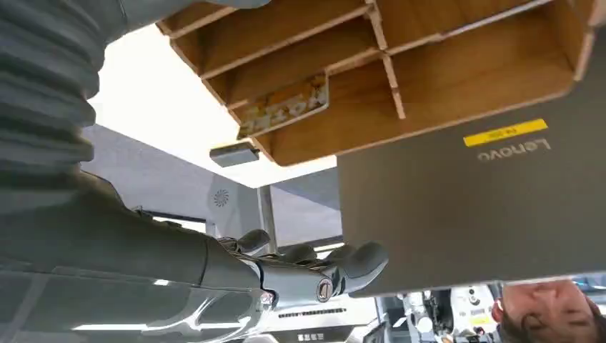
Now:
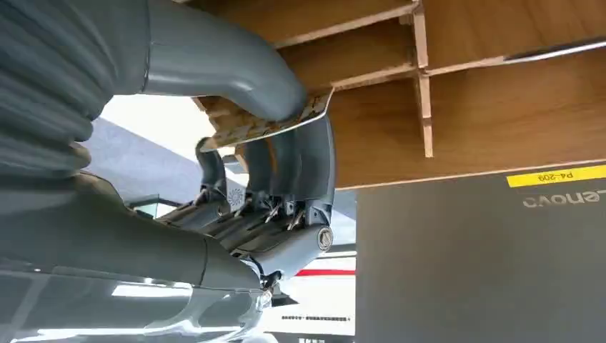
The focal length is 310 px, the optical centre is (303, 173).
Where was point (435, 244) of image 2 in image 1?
[409, 201]
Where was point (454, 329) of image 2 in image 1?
[430, 267]
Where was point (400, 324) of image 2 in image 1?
[386, 270]
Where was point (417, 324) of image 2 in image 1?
[400, 268]
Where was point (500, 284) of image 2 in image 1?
[464, 225]
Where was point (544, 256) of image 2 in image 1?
[497, 198]
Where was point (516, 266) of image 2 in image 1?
[476, 210]
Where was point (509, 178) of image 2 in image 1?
[465, 138]
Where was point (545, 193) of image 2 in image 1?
[495, 147]
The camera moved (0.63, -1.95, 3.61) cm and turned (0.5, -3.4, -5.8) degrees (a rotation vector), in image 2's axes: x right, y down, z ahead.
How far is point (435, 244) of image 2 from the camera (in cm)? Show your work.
Same point in image 1: (409, 201)
Lens distortion: small
Without the rotation = (409, 201) rotated by (-0.5, 3.4, 5.8) degrees = (426, 216)
Parallax in y = 216 - 244 = -28 px
Pixels from centre = 216 - 173 = 43 px
Depth = (focal length · move down - pixels from centre · move ahead) / parallax = (310 · (-1.95) - 43 · 3.61) / (-28) = (-604.5 - 155.23) / (-28) = -759.73 / (-28) = 27.1 cm
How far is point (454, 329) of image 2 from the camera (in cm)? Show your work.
Same point in image 1: (430, 267)
Lens distortion: small
Without the rotation = (430, 267) rotated by (-0.5, 3.4, 5.8) degrees = (442, 286)
Parallax in y = 286 - 329 = -43 px
Pixels from centre = 286 - 173 = 113 px
Depth = (focal length · move down - pixels from centre · move ahead) / parallax = (310 · (-1.95) - 113 · 3.61) / (-43) = (-604.5 - 407.93) / (-43) = -1012.43 / (-43) = 23.5 cm
